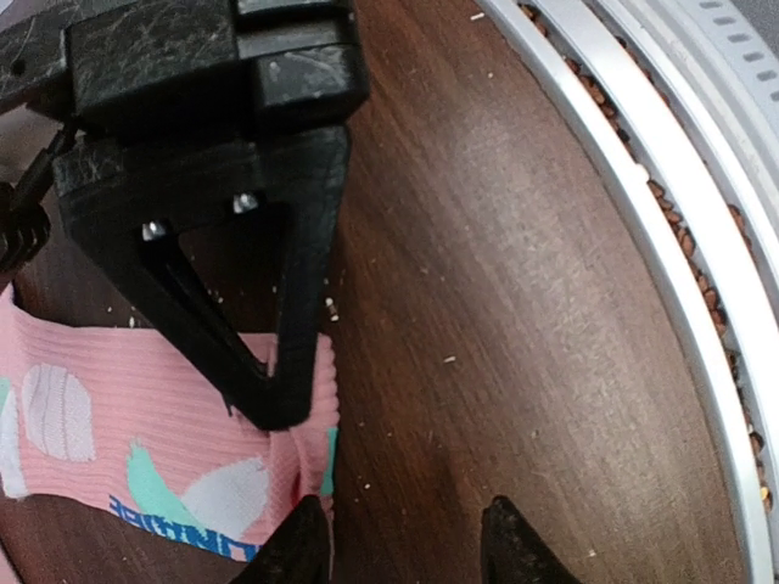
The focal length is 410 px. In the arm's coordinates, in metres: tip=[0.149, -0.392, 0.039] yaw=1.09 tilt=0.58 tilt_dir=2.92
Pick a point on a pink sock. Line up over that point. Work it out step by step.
Pink sock: at (115, 426)
Going straight down, the gripper lands at: (420, 482)
Offset right in the picture: about -0.118 m
Offset up in the picture: about 0.010 m
Picture right, in the arm's axes = (cos(yaw), sin(yaw)) = (cos(1.09), sin(1.09)) = (0.462, 0.887)
Picture up, in the arm's axes = (-sin(yaw), cos(yaw)) = (-0.887, 0.462)
Move = offset right * picture right + offset up * picture up = -0.118 * (0.462, 0.887) + 0.010 * (-0.887, 0.462) = (-0.063, -0.100) m
New position = tip + move = (0.149, -0.392) + (-0.063, -0.100) = (0.086, -0.492) m
Length of the move = sqrt((-0.063)^2 + (-0.100)^2) = 0.118 m
Lined up already (within 0.02 m)? 0.118 >= 0.02, so no
